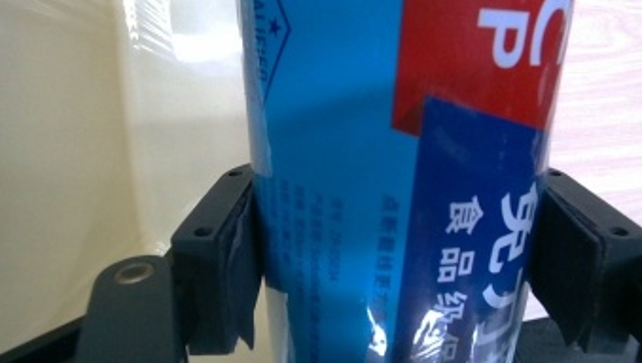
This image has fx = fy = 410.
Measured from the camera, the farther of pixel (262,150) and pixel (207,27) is pixel (207,27).
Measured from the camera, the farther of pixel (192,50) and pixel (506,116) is pixel (192,50).
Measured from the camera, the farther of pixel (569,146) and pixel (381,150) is pixel (569,146).
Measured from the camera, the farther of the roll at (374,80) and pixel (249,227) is pixel (249,227).
